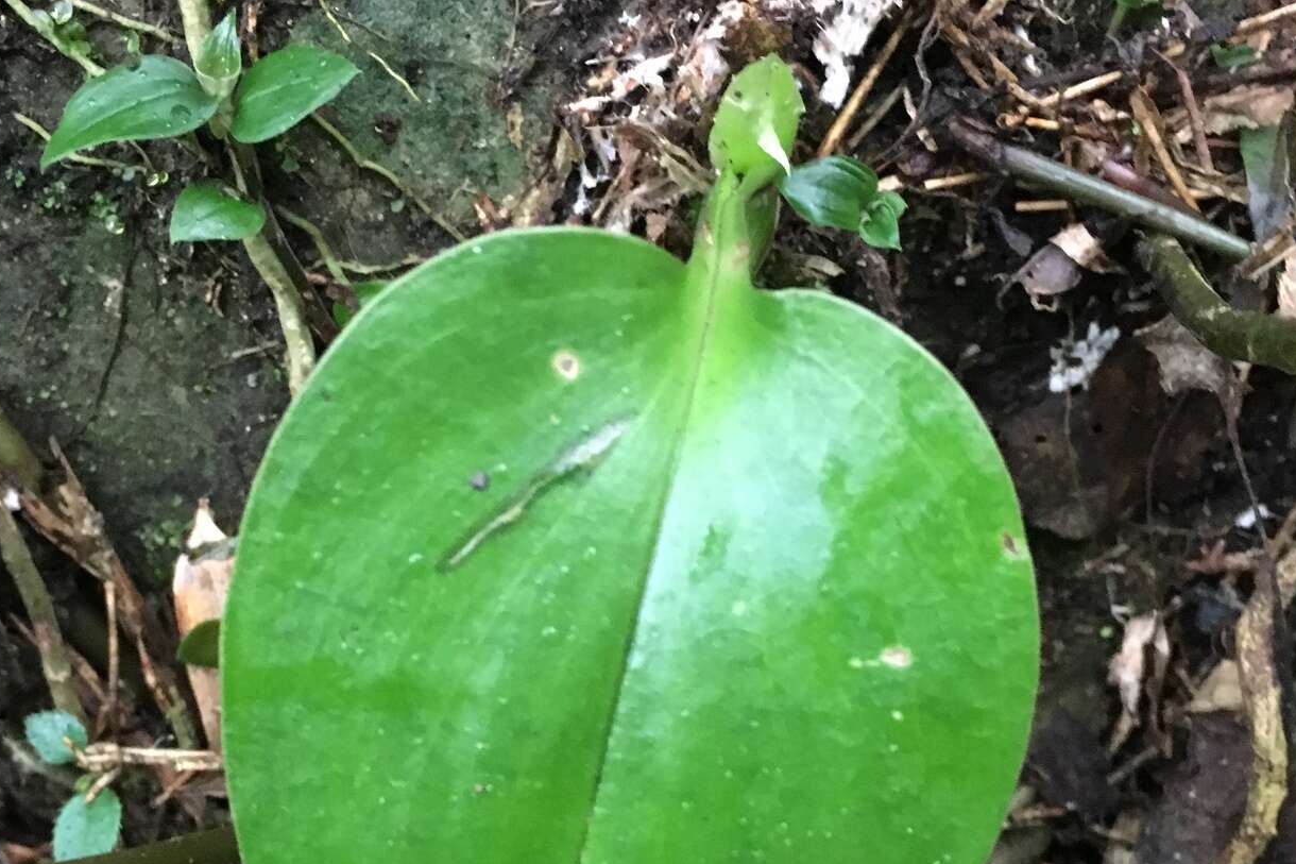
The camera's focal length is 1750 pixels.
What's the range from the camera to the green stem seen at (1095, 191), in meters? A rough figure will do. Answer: ~0.23 meters
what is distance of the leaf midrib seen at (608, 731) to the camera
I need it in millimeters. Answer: ~181 millimeters
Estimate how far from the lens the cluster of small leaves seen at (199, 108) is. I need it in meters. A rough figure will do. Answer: ~0.22 meters
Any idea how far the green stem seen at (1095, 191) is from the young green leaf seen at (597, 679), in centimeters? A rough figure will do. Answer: ~10 centimeters
